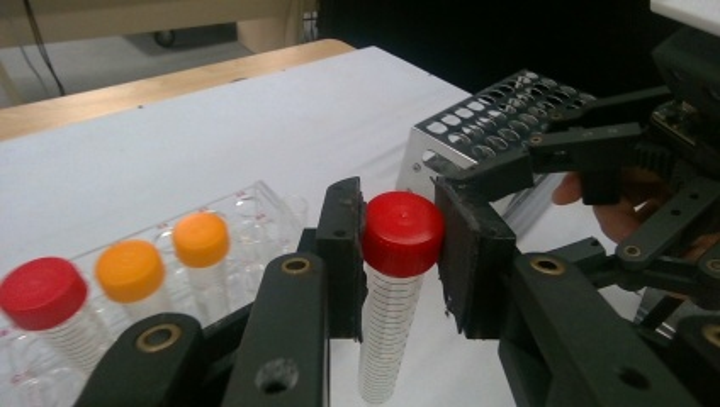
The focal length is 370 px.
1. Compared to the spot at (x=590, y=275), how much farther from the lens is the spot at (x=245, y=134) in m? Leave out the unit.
0.262
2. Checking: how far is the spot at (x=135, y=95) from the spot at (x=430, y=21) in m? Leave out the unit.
0.928
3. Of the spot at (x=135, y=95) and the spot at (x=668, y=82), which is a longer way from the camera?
spot at (x=135, y=95)
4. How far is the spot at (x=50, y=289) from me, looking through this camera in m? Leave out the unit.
0.111
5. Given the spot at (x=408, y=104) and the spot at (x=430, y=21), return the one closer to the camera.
spot at (x=408, y=104)
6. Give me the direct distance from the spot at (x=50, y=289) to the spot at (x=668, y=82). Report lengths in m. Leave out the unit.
0.252
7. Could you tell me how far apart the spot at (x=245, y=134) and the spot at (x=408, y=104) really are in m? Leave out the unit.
0.225
